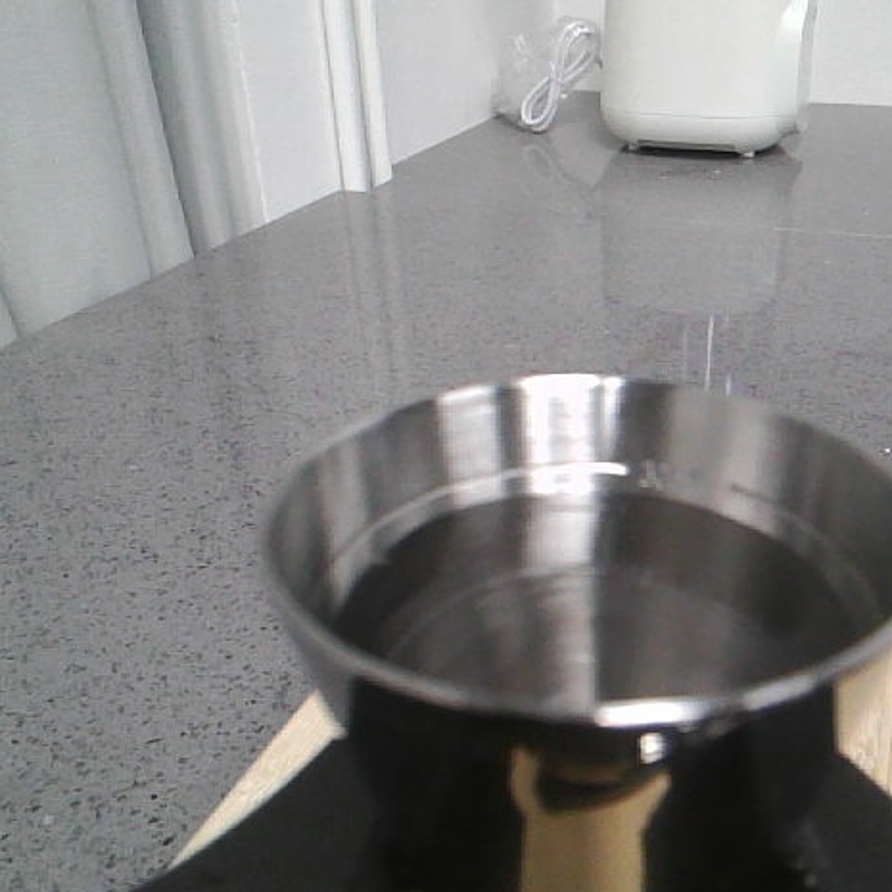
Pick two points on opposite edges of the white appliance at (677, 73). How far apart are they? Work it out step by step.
Actual size ≈ 21.2 cm
Endpoints: (604, 71), (809, 78)
Apparent size = √((809 − 604)² + (78 − 71)²) = 205 px
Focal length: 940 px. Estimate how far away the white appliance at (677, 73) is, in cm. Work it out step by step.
Depth = focal length × actual size ÷ apparent size = 940 × 21.2 ÷ 205 = 97.2 cm
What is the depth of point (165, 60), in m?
0.650
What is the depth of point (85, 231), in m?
0.599
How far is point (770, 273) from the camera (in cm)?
67.1
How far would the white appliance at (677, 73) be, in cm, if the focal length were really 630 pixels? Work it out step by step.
Depth = focal length × actual size ÷ apparent size = 630 × 21.2 ÷ 205 = 65.2 cm
